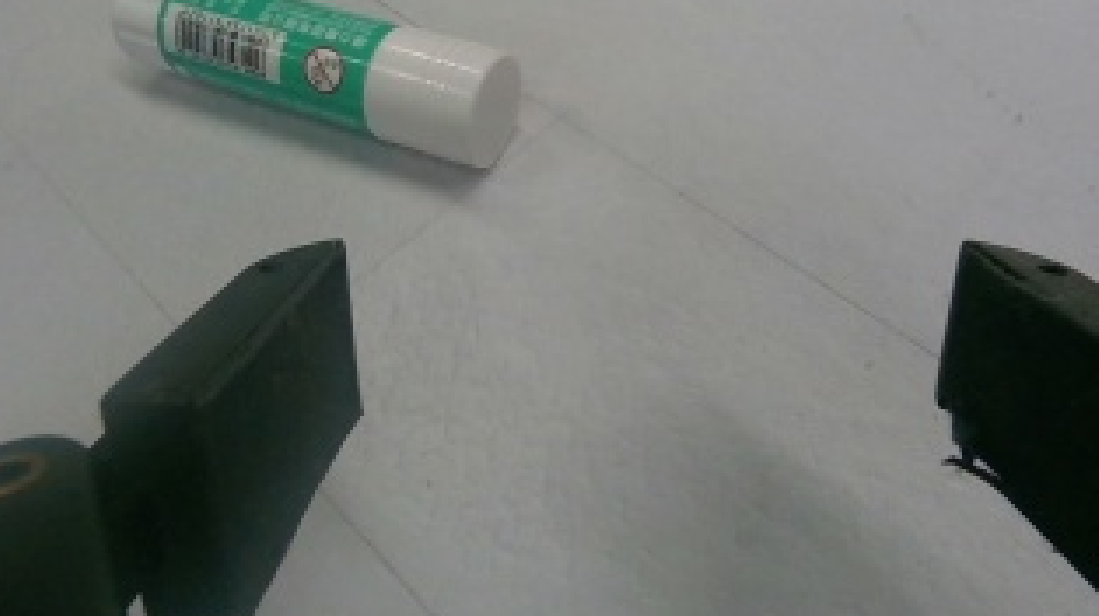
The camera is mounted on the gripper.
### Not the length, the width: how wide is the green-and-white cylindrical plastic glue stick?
23 millimeters

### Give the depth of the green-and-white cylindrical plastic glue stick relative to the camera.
157 millimeters

